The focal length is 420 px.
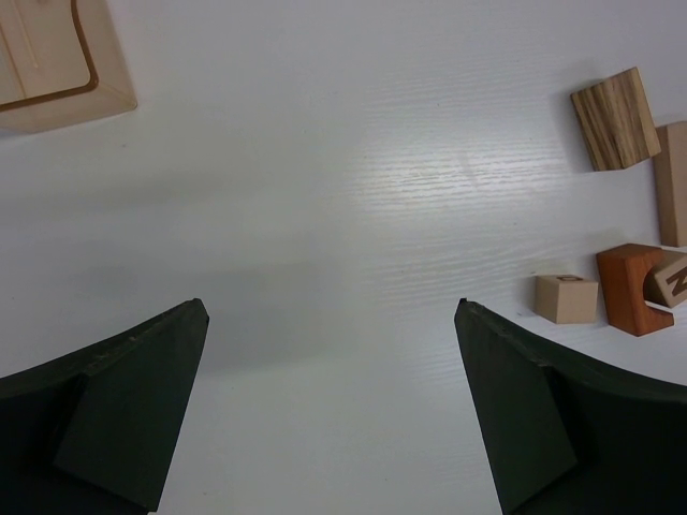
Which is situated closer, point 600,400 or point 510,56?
point 600,400

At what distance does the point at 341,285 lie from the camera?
301 millimetres

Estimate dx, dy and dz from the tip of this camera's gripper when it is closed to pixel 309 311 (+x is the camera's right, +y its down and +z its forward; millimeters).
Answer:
(-20, 20, 152)

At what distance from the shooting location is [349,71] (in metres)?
0.280

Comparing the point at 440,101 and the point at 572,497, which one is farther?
the point at 440,101

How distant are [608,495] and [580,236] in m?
0.284

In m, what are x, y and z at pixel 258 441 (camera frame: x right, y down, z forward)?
(-0.066, 0.136, 0.311)

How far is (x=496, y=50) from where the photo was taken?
0.287 metres

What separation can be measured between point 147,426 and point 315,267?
0.640ft

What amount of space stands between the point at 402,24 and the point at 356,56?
0.121 ft

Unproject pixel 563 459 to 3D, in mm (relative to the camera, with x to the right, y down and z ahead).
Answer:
(40, 37, 77)

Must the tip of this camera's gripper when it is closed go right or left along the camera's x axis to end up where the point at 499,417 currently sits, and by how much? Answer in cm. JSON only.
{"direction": "right", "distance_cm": 4.6}

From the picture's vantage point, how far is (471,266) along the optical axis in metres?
0.308

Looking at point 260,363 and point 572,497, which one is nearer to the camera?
point 572,497

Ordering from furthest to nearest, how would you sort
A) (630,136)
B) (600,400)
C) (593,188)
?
1. (593,188)
2. (630,136)
3. (600,400)

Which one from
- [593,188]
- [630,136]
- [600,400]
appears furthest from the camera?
[593,188]

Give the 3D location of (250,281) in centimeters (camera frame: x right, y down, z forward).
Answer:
(-6.8, 1.7, 29.4)

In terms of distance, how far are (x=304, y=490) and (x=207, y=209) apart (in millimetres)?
223

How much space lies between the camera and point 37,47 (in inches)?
10.16

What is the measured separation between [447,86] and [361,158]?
0.253 ft

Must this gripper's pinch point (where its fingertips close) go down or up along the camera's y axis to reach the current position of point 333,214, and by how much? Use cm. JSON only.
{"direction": "up", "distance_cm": 4.9}

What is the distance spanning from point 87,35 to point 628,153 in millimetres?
328

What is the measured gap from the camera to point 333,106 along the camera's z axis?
28.2cm

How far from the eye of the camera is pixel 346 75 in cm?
28.0

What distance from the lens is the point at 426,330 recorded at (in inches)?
12.27

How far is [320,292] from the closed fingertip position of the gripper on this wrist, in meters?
0.151

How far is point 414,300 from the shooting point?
1.009 feet
